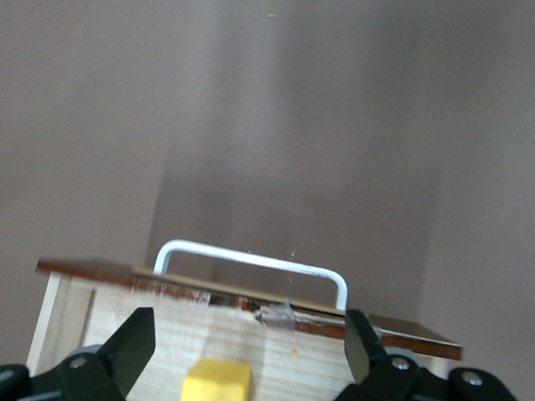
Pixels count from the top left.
How far is it from the fingertips to the white handle located at x=160, y=269?
16.8 cm.
